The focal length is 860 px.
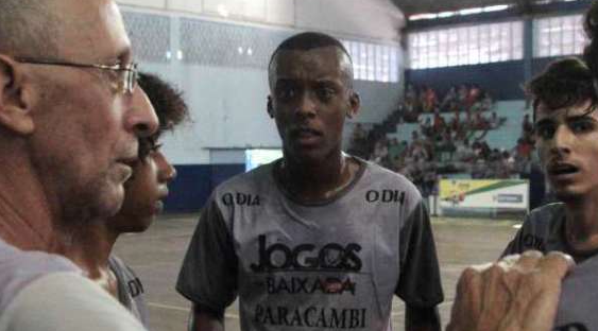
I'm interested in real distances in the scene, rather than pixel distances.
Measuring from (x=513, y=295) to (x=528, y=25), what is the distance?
27758mm

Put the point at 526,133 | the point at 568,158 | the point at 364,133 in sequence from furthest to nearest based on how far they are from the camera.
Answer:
1. the point at 364,133
2. the point at 526,133
3. the point at 568,158

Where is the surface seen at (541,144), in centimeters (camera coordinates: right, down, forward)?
(88, -8, 312)

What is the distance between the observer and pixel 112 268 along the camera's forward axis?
2.95m

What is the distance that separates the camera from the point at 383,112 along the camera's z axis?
30.6 meters

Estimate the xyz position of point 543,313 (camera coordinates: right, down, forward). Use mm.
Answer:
(354, 215, 1232)

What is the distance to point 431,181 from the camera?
2359 cm

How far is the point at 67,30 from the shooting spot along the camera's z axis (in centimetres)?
139

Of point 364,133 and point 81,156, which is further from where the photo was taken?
point 364,133

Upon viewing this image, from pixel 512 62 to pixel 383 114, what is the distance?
4.87m

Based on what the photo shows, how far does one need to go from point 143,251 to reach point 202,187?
978 cm

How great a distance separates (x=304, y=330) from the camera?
306 cm

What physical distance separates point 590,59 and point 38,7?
0.87m

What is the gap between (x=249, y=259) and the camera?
3.19 m

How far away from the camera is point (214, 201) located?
130 inches

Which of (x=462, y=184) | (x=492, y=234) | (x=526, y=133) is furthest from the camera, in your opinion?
(x=526, y=133)

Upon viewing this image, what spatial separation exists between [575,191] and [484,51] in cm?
2731

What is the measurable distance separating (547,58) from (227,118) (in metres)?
10.3

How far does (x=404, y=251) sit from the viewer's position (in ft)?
10.6

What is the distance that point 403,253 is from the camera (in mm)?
3230

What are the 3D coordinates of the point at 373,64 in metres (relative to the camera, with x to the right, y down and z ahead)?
(2.61, -3.54, 30.31)

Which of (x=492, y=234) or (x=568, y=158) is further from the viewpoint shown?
(x=492, y=234)

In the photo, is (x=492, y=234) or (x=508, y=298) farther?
(x=492, y=234)
